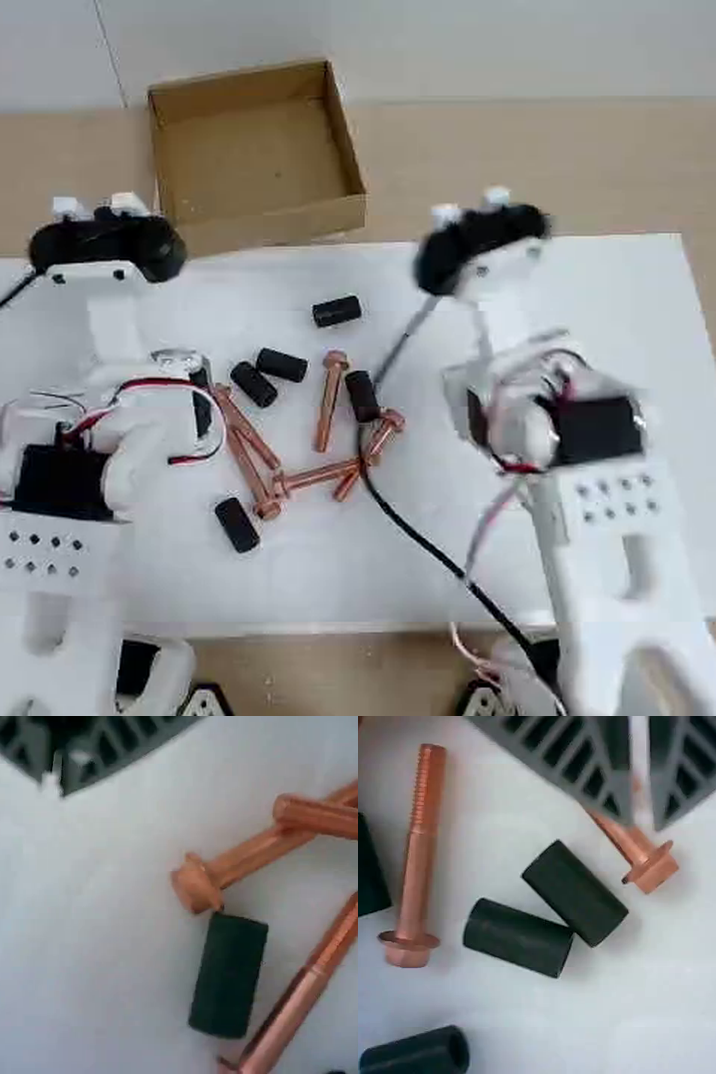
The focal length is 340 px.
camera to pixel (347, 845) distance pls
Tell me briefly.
Roughly 236 millimetres from the viewpoint.
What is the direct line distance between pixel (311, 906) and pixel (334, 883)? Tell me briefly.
Roughly 24 millimetres.
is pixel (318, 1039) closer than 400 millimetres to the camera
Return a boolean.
true
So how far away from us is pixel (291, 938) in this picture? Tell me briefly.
Estimated at 229 millimetres.
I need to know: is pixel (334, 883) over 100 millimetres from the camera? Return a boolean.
true
